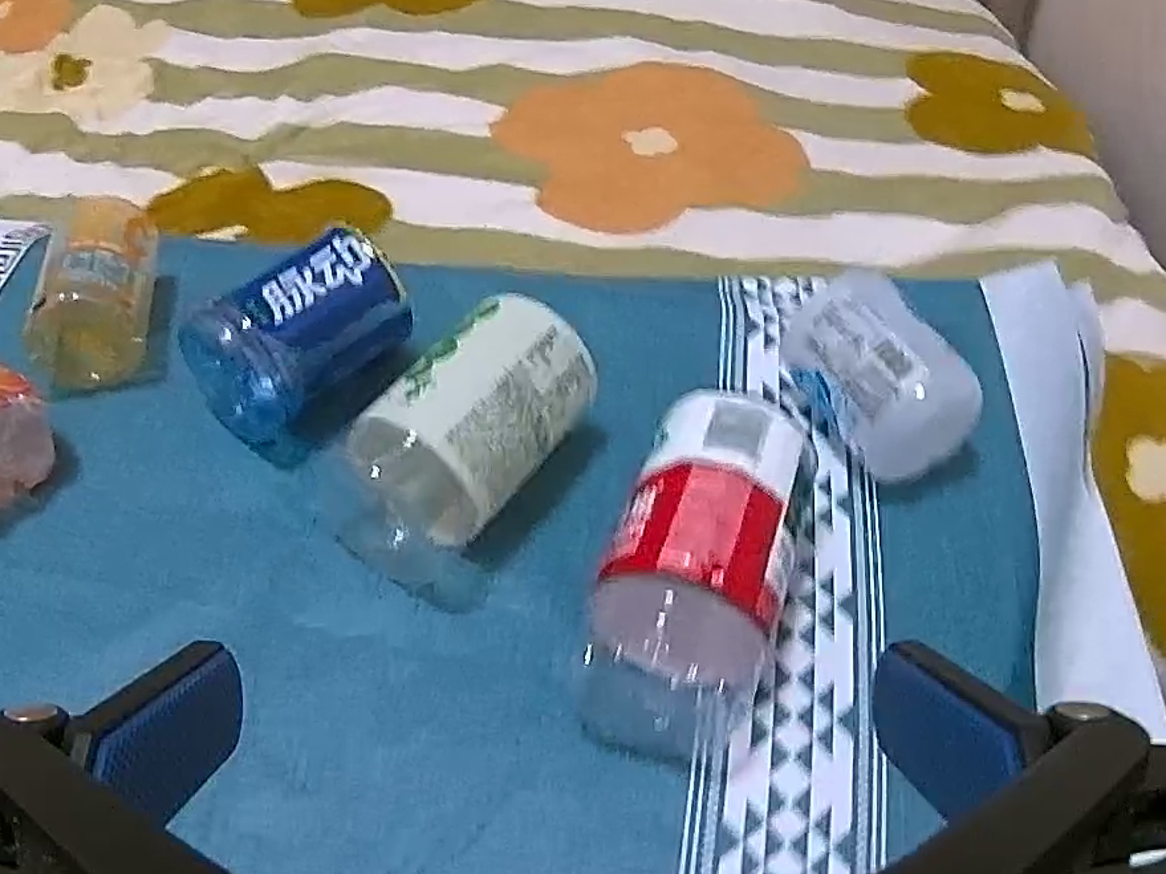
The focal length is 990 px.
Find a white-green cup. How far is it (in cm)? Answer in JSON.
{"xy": [470, 439], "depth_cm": 35.0}
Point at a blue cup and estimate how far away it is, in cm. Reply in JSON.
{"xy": [297, 346], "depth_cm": 39.0}
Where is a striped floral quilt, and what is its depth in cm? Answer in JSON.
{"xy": [470, 55], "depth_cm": 99.0}
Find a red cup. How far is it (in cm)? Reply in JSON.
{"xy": [695, 565], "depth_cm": 31.0}
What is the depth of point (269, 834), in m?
0.31
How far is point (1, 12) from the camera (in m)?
1.13
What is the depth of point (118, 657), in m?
0.35
